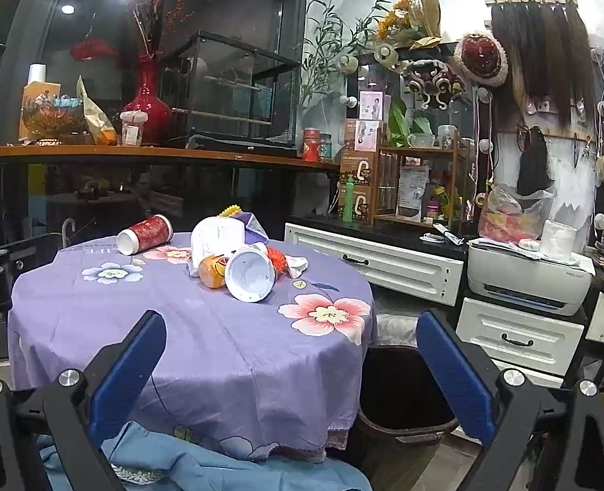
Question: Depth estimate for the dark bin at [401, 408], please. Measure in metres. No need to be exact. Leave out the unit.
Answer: 0.7

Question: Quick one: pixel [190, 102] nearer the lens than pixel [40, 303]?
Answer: no

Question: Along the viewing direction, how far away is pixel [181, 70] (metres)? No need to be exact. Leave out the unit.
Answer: 1.2

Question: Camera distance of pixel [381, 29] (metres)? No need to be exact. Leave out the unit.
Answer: 1.2

